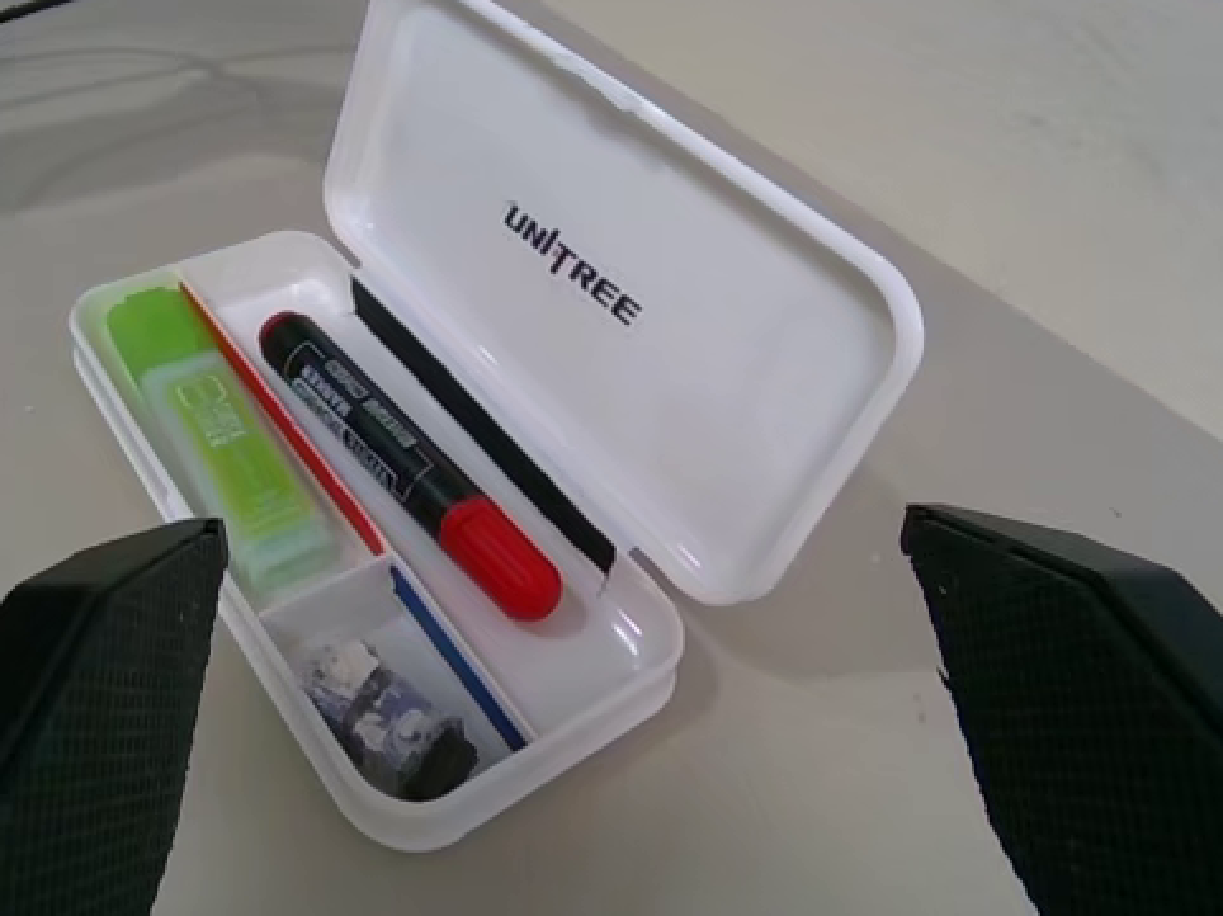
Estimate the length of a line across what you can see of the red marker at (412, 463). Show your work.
Actual size: about 1.5 cm
Edges: (388, 488), (431, 444)
Size in the image = sqrt((431 - 388)^2 + (488 - 444)^2) = 62 px
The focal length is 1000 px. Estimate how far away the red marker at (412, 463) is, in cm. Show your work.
Distance from the camera = focal length * actual size / size in the image = 1000 * 1.5 / 62 = 24.2 cm
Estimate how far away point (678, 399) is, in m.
0.230
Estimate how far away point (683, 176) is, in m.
0.214
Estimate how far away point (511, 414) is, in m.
0.272
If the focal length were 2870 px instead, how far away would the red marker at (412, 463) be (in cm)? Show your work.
Distance from the camera = focal length * actual size / size in the image = 2870 * 1.5 / 62 = 69.4 cm
